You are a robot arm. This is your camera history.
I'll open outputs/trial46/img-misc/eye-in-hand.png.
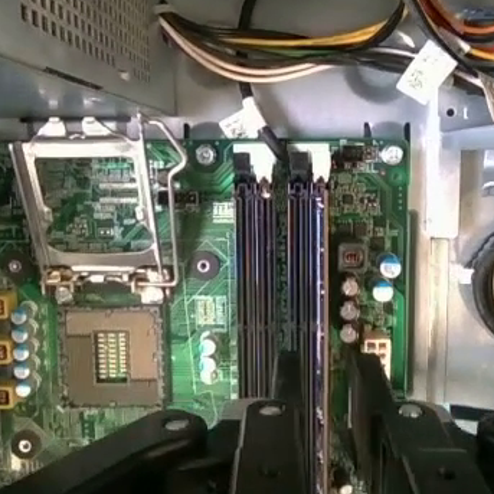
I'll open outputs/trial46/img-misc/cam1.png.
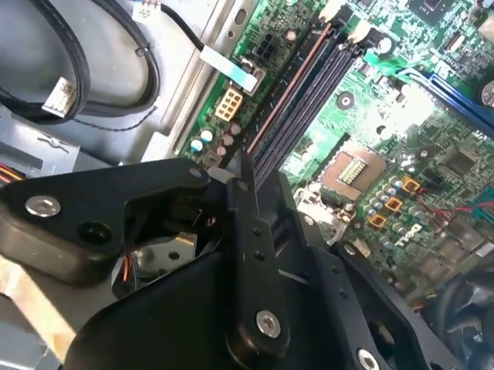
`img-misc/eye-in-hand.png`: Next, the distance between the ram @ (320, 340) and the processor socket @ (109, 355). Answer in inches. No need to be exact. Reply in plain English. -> They're about 3 in apart.
